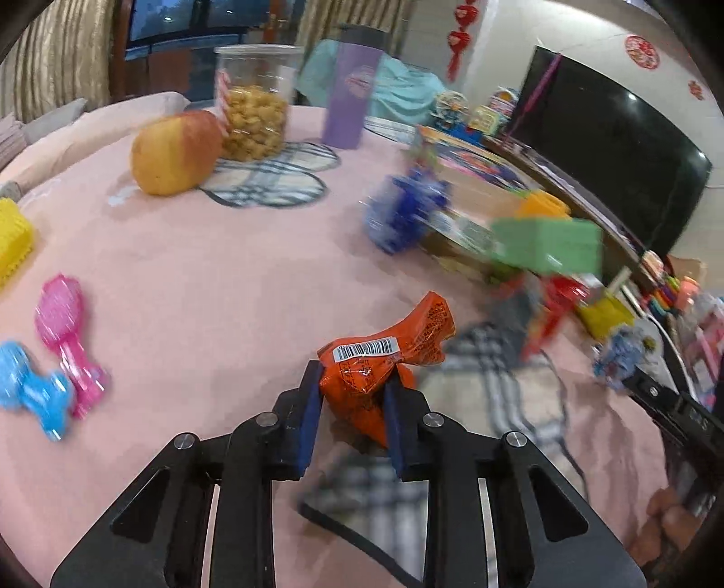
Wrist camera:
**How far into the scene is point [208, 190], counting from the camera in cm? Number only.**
22.5

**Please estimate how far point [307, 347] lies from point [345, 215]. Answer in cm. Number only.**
13.5

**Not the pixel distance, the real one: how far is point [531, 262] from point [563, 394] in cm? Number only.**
11.5

